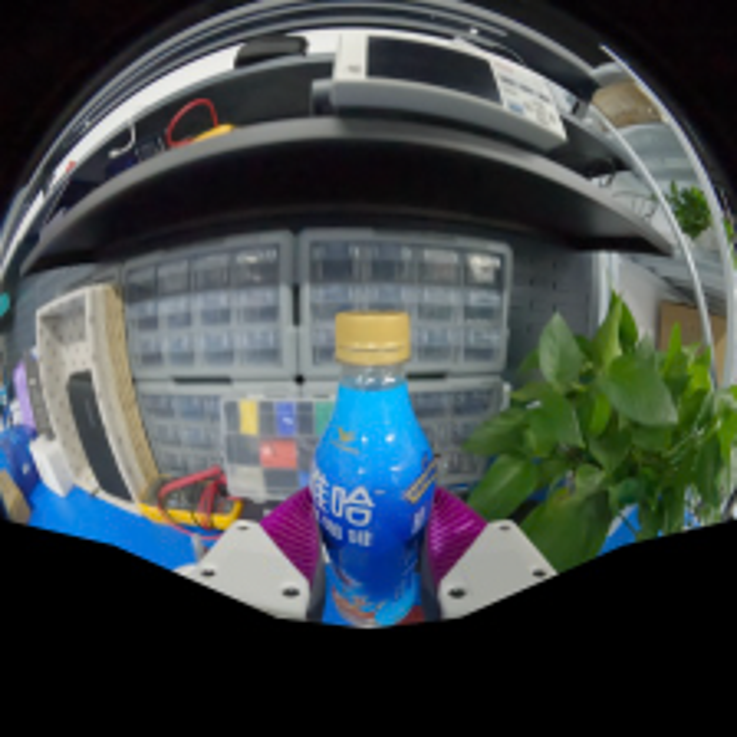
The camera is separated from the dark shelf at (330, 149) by 19.4 centimetres.
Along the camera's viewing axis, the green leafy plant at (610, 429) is 20.3 centimetres out.
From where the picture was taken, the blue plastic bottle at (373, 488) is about 9.1 centimetres away.
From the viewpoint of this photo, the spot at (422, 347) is 36.5 centimetres away.
